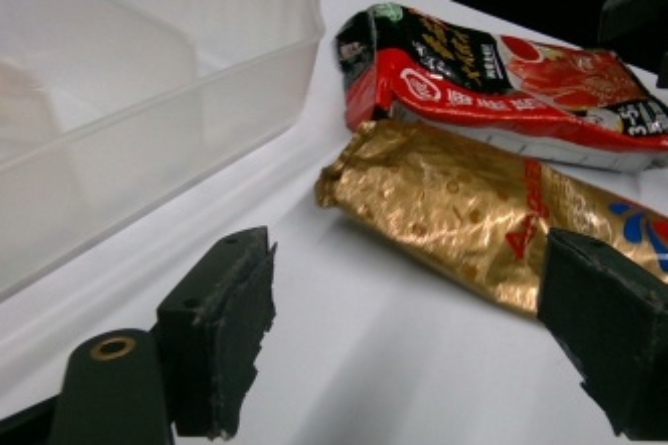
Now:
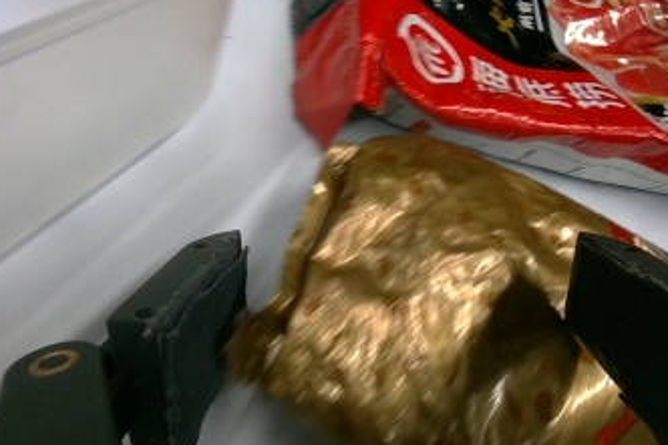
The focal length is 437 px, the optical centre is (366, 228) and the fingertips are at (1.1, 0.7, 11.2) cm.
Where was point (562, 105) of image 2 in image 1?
[506, 109]
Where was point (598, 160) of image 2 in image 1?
[534, 139]
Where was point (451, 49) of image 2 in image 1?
[434, 85]
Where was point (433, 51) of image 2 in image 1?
[422, 86]
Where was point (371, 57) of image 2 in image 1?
[382, 85]
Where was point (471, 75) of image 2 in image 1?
[446, 97]
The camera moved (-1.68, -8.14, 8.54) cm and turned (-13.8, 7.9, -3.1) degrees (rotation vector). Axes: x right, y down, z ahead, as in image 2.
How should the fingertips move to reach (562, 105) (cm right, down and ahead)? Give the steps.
Match in image 1: (506, 109)
Lens distortion: small
With the camera's turn undone = (506, 109) rotated by (13.8, -7.9, 3.1) degrees = (462, -1)
Disparity in y = -1 - 105 = -106 px
Pixels from centre = -1 - 228 = -229 px
Depth = (focal length × move down - pixels from centre × move ahead) / disparity = (437 × (-8.14) - (-229) × 8.54) / (-106) = (-3557.18 - (-1955.66)) / (-106) = -1601.52 / (-106) = 15.1 cm
Right of the camera = (x - centre x) × depth / focal length = (562 - 366) × 15.1 / 437 = 6.8 cm
Down from the camera = (y - centre y) × depth / focal length = (105 - 228) × 15.1 / 437 = -4.3 cm
Offset = (right, down, depth) - fingertips = (6.8, -4.3, 15.1) - (1.1, 0.7, 11.2) = (5.7, -5.0, 3.9) cm
Between the fingers? no
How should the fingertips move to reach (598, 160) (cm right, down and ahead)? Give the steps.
Match in image 1: (534, 139)
Lens distortion: small
With the camera's turn undone = (534, 139) rotated by (13.8, -7.9, 3.1) degrees = (485, 36)
Disparity in y = 36 - 160 = -124 px
Pixels from centre = 36 - 228 = -192 px
Depth = (focal length × move down - pixels from centre × move ahead) / disparity = (437 × (-8.14) - (-192) × 8.54) / (-124) = (-3557.18 - (-1639.68)) / (-124) = -1917.5 / (-124) = 15.5 cm
Right of the camera = (x - centre x) × depth / focal length = (598 - 366) × 15.5 / 437 = 8.2 cm
Down from the camera = (y - centre y) × depth / focal length = (160 - 228) × 15.5 / 437 = -2.4 cm
Offset = (right, down, depth) - fingertips = (8.2, -2.4, 15.5) - (1.1, 0.7, 11.2) = (7.1, -3.1, 4.3) cm
Between the fingers? no
